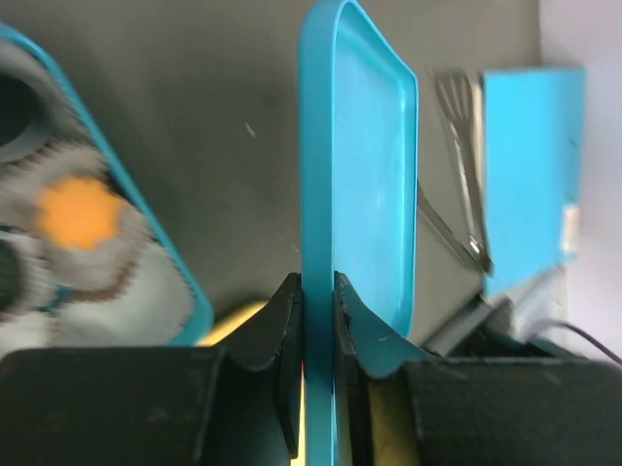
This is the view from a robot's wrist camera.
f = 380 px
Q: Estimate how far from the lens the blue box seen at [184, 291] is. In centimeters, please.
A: It's 25.1 centimeters away.
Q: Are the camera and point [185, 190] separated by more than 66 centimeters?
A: nope
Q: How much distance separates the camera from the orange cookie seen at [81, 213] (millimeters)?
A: About 216 millimeters.
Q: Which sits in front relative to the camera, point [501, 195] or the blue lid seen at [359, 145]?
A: I'd say the blue lid seen at [359, 145].
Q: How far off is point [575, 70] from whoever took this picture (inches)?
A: About 22.1 inches from the camera.
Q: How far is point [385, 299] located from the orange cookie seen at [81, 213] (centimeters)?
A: It comes to 18.8 centimeters.
